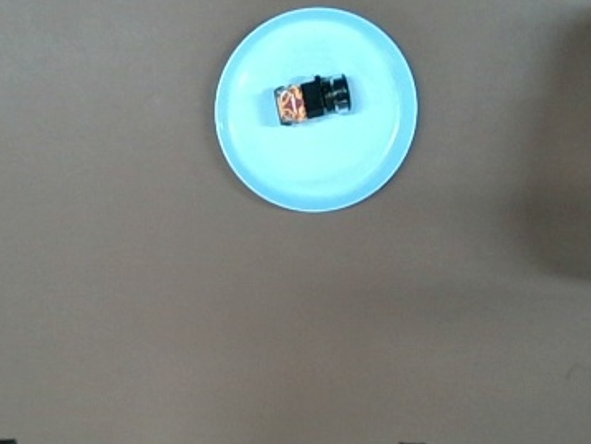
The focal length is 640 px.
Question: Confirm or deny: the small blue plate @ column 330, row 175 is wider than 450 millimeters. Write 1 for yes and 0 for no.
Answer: 0

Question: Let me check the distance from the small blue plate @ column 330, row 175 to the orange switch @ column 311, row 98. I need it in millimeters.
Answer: 79

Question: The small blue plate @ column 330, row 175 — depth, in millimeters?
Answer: 615

